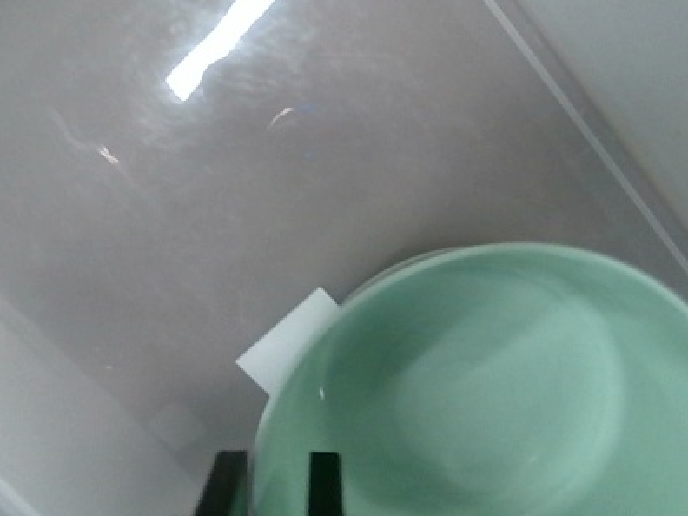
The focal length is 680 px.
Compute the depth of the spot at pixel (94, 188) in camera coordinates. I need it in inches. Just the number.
7.4

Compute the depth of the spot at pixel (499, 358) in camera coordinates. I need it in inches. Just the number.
7.9

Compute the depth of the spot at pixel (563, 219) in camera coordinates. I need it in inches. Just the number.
7.7

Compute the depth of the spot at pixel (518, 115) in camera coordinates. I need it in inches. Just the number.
7.3

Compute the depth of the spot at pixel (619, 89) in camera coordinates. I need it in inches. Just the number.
7.3

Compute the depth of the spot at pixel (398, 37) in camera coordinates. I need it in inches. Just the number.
7.1

